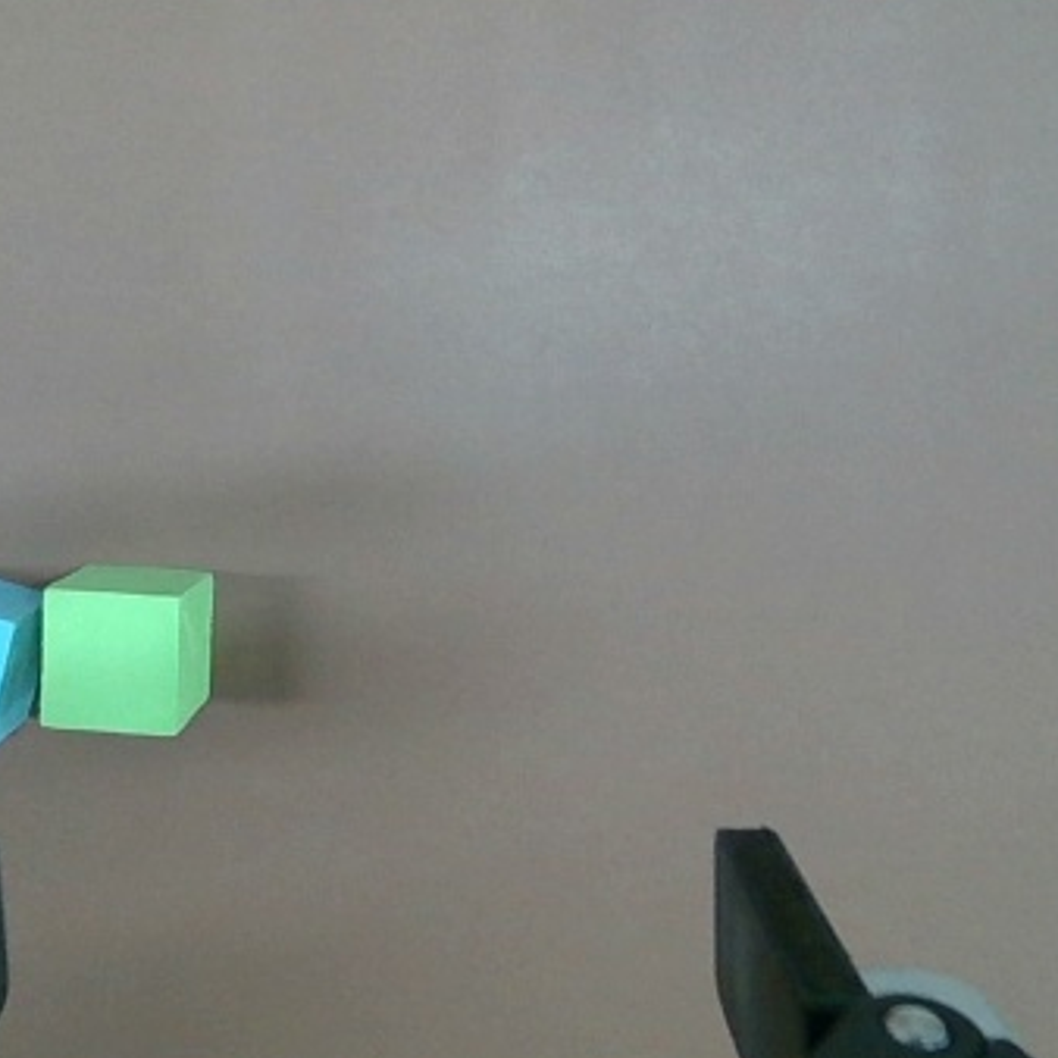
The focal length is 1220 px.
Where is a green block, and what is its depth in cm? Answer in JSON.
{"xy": [126, 636], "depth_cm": 51.1}
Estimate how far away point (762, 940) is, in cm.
12.6
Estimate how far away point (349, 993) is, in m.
0.581
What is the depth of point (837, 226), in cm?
56.1
